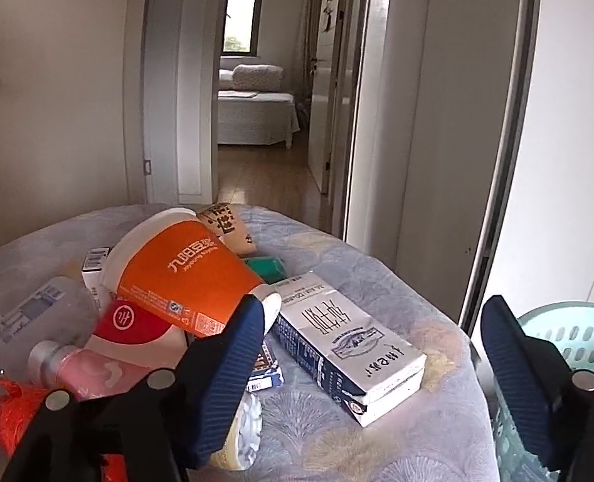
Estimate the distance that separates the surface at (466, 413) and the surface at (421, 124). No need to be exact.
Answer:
approx. 1008 millimetres
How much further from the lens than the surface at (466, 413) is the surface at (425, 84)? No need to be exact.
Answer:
approx. 807 millimetres
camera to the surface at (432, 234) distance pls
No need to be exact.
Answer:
approx. 1013 millimetres
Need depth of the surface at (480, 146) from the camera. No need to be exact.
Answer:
approx. 714 millimetres
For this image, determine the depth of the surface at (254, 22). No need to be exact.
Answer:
approx. 4734 millimetres
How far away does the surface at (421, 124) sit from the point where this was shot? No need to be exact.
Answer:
approx. 1082 millimetres
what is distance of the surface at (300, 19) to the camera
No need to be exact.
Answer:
approx. 4702 millimetres
